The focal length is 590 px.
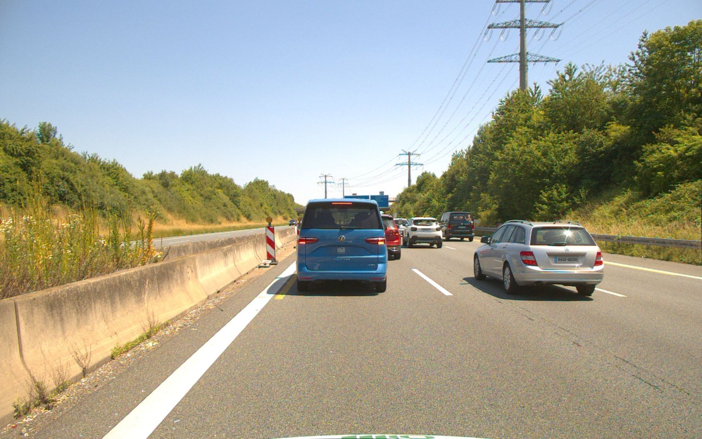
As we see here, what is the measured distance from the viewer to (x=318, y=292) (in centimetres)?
1207

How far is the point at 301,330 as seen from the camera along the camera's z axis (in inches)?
314

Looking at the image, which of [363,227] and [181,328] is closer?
[181,328]

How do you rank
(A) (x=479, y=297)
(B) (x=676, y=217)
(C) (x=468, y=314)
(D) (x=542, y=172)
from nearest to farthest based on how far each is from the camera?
(C) (x=468, y=314) < (A) (x=479, y=297) < (B) (x=676, y=217) < (D) (x=542, y=172)

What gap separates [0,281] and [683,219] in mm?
28600

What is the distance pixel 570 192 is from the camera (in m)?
47.1

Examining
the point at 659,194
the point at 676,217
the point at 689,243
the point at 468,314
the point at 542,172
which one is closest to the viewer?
the point at 468,314

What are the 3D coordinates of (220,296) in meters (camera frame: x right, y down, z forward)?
(-2.62, 1.47, 11.36)

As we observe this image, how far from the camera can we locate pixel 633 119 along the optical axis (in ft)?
135

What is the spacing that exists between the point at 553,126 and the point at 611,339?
49.4 meters

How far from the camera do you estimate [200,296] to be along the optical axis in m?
10.2

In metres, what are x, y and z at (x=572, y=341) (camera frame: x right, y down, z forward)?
(2.68, 1.49, 7.34)

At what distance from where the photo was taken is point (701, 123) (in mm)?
35511

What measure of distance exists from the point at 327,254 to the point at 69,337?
253 inches

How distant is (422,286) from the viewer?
516 inches

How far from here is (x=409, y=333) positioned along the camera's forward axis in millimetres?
7826

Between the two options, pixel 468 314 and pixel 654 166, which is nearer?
pixel 468 314

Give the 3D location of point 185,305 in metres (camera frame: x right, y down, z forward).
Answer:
(-2.69, 1.34, 9.26)

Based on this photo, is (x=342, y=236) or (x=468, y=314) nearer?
(x=468, y=314)

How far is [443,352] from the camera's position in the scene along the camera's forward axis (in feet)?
22.2

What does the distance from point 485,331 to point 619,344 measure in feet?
5.48

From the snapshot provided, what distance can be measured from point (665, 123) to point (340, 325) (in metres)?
38.2

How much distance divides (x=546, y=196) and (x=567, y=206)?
2411 mm
